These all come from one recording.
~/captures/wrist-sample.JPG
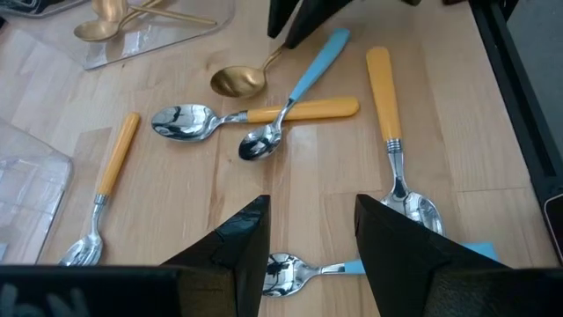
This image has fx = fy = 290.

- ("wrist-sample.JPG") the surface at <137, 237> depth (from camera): 251 millimeters
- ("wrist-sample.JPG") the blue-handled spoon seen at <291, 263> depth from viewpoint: 198 millimeters
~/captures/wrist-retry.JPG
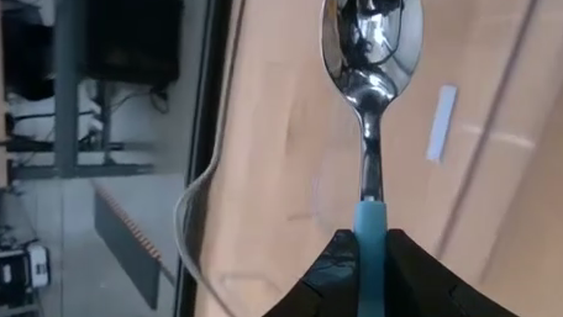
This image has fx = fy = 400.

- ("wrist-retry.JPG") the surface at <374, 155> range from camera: 104 millimeters
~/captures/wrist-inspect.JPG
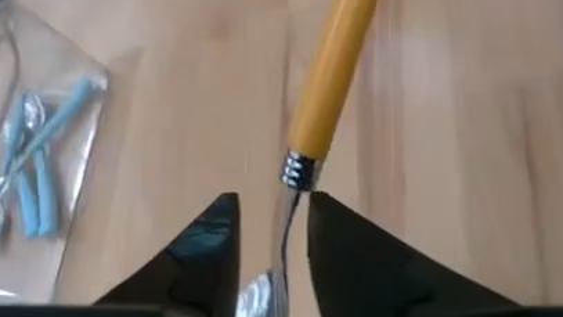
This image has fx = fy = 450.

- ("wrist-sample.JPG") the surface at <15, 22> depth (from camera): 522 millimeters
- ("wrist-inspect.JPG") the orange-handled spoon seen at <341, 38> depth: 107 millimeters
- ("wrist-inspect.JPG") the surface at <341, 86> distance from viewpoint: 109 millimeters
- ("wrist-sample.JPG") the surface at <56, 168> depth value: 310 millimeters
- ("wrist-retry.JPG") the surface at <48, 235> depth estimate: 4936 millimeters
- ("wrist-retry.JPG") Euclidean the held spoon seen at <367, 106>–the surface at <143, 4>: 2367 millimeters
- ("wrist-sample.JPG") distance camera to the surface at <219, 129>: 274 millimeters
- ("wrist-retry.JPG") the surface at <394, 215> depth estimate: 249 millimeters
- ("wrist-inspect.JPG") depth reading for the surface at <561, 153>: 196 millimeters
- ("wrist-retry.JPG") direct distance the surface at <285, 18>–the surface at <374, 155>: 257 millimeters
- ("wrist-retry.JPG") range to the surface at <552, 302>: 174 millimeters
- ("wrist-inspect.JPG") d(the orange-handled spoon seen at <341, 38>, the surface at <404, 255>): 54 millimeters
